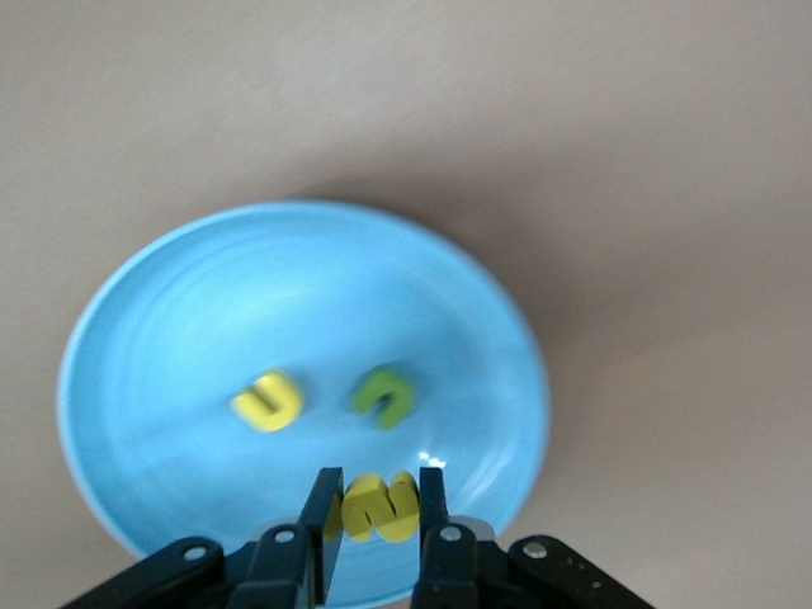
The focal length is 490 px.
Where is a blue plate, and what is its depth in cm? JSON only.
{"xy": [317, 291], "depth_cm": 20.4}
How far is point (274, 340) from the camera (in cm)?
21.0
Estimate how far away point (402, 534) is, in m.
0.155
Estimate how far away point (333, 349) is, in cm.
21.3
